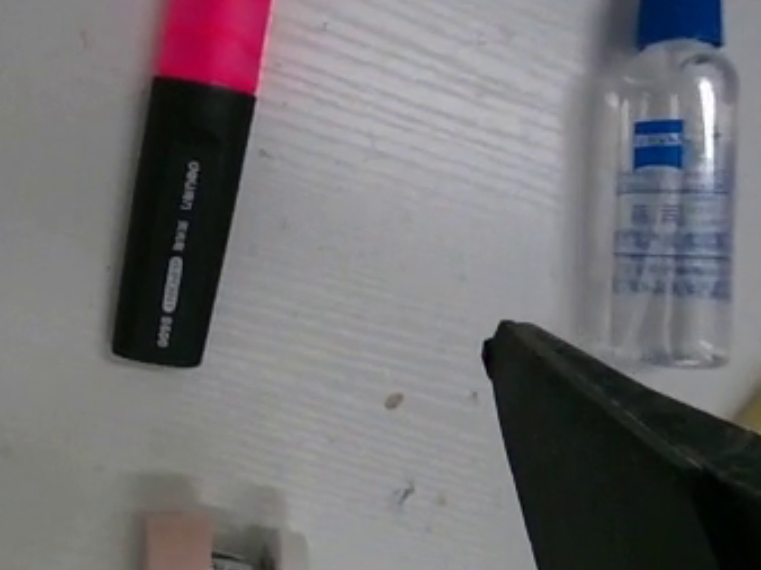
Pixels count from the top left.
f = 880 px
To close the sideways distance to the bottle at pixel <676, 93>, should the arm shift left or right as seen by the wrist camera?
A. right
B. left
Answer: A. right
Does moving the bottle at pixel <676, 93> to the image centre require decreasing its x-coordinate?
A. no
B. yes
Answer: B. yes
